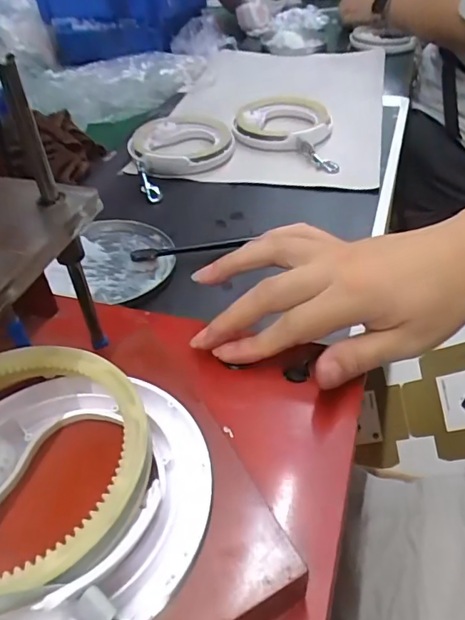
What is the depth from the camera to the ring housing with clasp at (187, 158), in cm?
63.0
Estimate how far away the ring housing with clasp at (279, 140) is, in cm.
67.0
